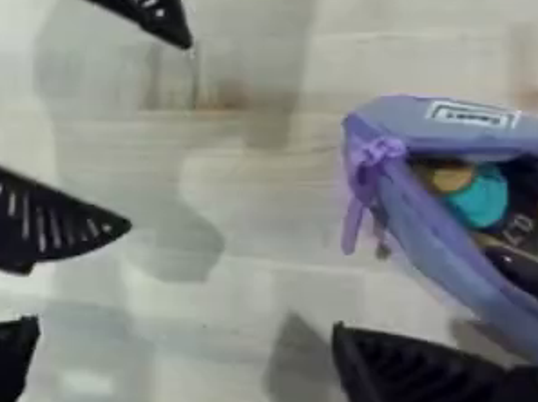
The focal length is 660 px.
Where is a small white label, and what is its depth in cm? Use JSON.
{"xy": [446, 111], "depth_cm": 31.2}
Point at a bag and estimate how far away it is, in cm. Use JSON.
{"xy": [403, 127], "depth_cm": 29.8}
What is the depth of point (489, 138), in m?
0.28
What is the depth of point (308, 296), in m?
0.39
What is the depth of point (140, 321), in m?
0.44
